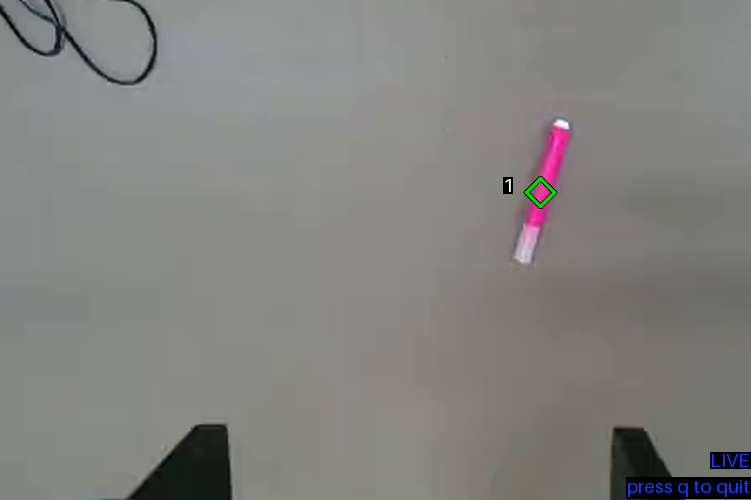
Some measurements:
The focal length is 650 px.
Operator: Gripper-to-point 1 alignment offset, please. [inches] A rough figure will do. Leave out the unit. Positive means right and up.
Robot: (3, 1)
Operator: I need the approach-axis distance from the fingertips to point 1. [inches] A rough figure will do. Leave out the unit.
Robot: 17
